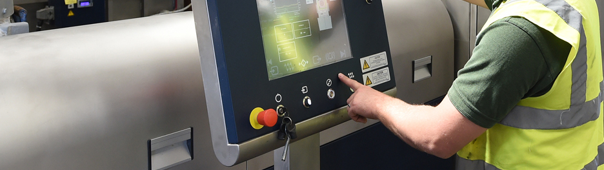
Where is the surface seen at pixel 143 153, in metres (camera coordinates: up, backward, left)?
(-0.15, -1.15, 0.35)

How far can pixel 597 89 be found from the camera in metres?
1.18

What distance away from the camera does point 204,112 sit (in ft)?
4.07

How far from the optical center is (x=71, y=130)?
3.36 feet

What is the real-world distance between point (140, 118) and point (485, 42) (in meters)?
0.73

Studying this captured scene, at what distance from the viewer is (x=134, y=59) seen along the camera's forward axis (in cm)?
114

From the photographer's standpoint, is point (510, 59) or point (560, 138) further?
point (560, 138)

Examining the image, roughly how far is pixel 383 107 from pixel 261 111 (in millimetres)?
288

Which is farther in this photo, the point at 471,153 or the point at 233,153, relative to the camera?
the point at 471,153

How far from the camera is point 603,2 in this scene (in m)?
2.06

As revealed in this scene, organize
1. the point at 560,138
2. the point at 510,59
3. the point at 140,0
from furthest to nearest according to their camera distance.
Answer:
1. the point at 140,0
2. the point at 560,138
3. the point at 510,59

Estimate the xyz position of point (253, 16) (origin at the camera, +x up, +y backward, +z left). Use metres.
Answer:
(0.14, -1.04, 0.10)

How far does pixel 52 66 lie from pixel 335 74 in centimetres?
59

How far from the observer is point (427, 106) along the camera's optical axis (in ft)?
3.73

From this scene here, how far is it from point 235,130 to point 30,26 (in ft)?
7.11

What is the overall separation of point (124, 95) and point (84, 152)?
0.14 meters

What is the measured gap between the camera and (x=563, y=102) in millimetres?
1113

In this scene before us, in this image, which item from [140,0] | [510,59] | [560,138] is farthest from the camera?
[140,0]

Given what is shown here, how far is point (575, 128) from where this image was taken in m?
1.16

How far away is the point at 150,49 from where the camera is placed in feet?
3.88

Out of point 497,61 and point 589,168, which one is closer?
point 497,61

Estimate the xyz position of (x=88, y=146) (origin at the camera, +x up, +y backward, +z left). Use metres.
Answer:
(-0.12, -1.05, 0.43)

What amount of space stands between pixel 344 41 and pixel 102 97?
21.6 inches
